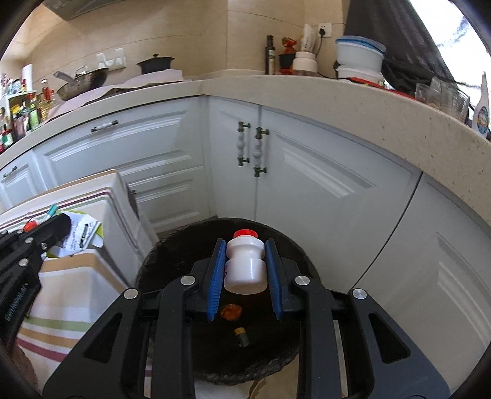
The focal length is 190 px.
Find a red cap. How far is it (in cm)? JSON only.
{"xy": [244, 232], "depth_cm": 12.3}
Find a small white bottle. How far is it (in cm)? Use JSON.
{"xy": [246, 276], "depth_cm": 9.9}
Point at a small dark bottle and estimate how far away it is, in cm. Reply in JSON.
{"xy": [270, 56], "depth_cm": 67.9}
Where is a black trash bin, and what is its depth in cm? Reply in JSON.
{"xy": [166, 266], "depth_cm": 30.0}
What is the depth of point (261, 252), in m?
0.113
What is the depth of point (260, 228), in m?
0.337
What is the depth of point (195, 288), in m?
0.074
